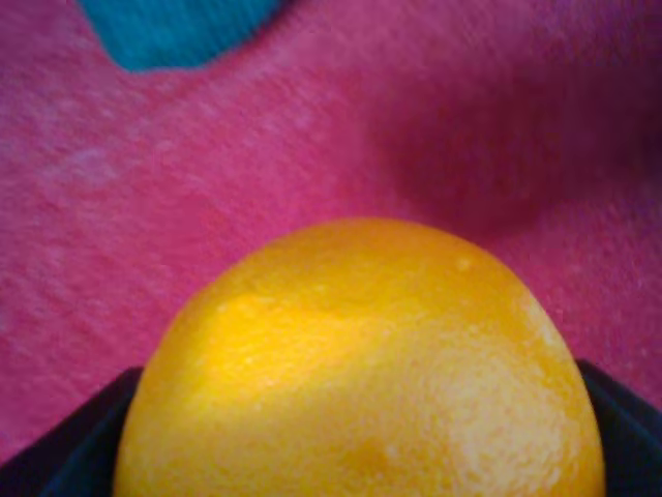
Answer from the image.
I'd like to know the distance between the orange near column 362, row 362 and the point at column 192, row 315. 30mm.
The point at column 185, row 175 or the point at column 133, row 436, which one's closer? The point at column 133, row 436.
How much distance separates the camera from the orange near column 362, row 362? 77mm.
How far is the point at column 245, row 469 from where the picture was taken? 74mm.
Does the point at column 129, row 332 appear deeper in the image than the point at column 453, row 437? Yes.
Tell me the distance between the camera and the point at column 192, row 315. 93mm.
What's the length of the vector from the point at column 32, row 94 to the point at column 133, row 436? 157mm.
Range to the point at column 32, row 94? 205mm.
